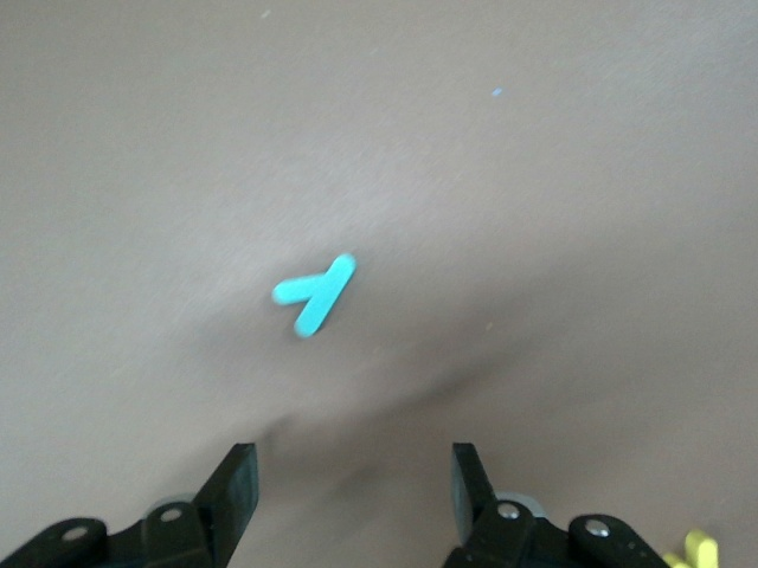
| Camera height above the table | 18.7 cm |
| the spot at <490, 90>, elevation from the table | 0.0 cm |
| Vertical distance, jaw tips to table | 2.5 cm |
